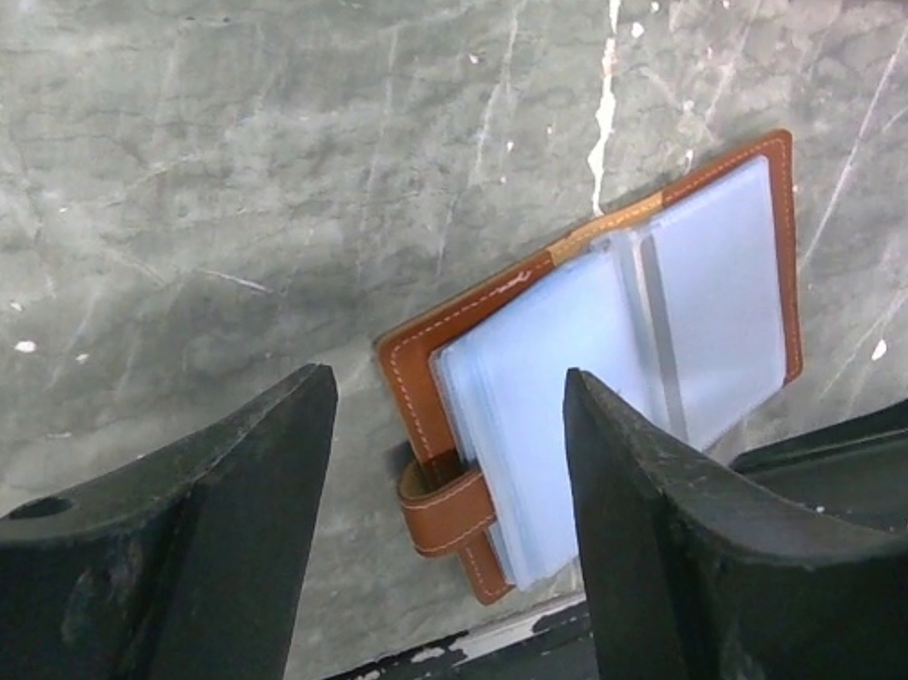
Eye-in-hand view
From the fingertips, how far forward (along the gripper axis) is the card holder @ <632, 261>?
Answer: Approximately 65 mm
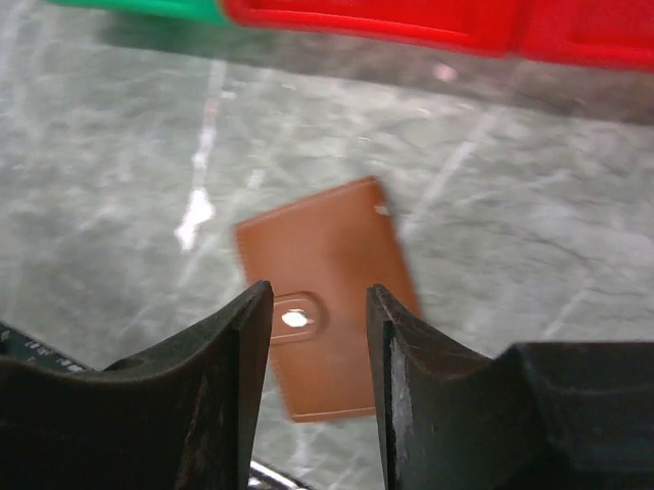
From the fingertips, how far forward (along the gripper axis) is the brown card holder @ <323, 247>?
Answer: Approximately 34 mm
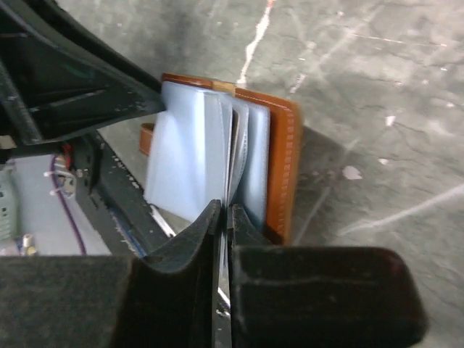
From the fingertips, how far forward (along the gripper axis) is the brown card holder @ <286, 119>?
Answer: Approximately 23 mm
